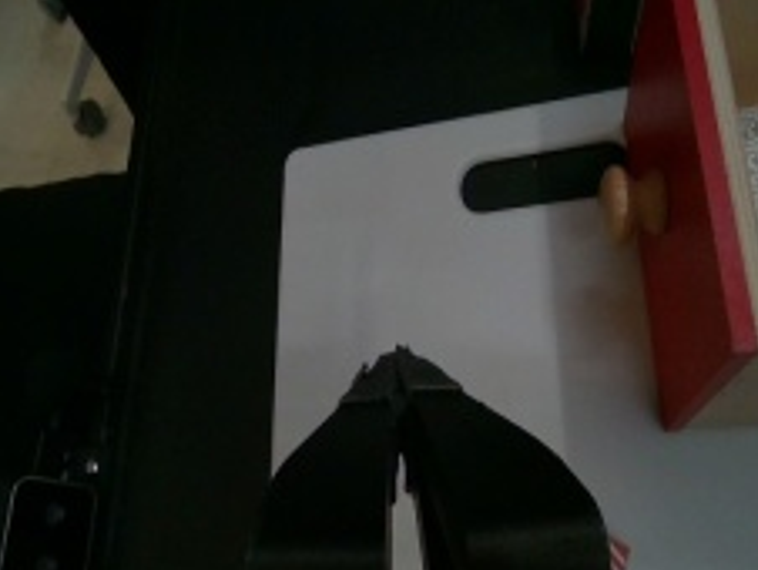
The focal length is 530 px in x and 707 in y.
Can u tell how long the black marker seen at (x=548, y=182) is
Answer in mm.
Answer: 74 millimeters
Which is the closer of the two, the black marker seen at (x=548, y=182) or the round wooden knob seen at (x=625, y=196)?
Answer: The round wooden knob
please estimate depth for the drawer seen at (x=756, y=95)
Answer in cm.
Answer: 23.9 centimeters
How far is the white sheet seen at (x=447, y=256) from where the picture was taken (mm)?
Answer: 268 millimeters
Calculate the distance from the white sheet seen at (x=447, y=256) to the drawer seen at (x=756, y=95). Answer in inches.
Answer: 5.9 inches
